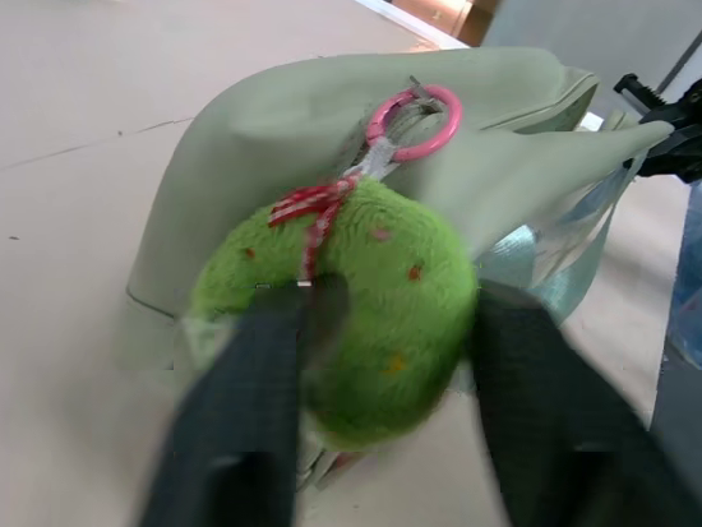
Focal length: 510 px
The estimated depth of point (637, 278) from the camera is 431 mm.
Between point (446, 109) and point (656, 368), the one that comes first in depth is point (446, 109).
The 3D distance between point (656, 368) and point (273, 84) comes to 332 mm.
